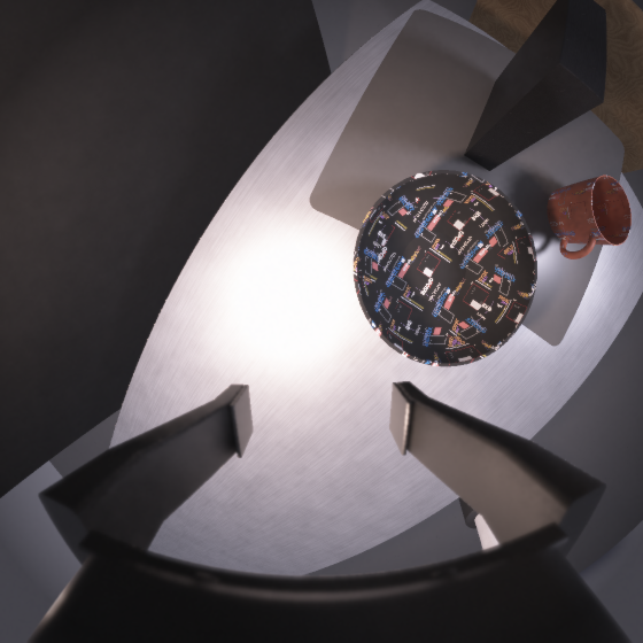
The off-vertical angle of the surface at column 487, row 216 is 32°.
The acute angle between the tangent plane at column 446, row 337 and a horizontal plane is 55°.
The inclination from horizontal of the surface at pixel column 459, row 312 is 41°.
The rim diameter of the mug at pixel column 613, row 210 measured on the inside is 8.2 centimeters.
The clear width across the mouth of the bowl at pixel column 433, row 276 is 19.2 centimeters.
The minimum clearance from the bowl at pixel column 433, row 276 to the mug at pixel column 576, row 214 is 7.9 centimeters.
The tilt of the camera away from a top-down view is 16°.
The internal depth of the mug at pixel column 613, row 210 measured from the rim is 9.3 centimeters.
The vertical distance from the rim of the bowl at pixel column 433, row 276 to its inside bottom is 8.3 centimeters.
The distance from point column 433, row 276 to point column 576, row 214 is 21.0 centimeters.
